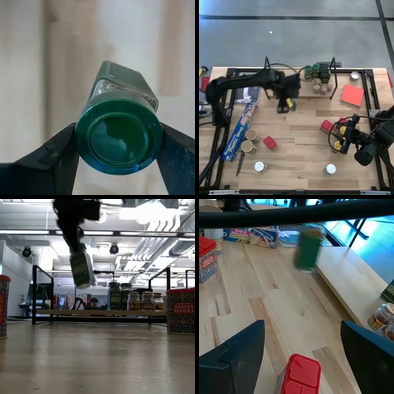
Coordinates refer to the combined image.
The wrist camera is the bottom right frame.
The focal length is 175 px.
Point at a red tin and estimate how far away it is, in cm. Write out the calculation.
Location: (301, 373)
Edge pixels: (283, 373), (320, 377)
Size in the image = √((320 - 283)² + (377 - 373)²) = 37 px
True size ≈ 5.1 cm
Depth = focal length × true size / size in the image = 175 × 5.1 / 37 = 24.1 cm
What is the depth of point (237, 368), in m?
0.06
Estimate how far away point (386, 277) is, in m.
2.30
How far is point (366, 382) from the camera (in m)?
0.08
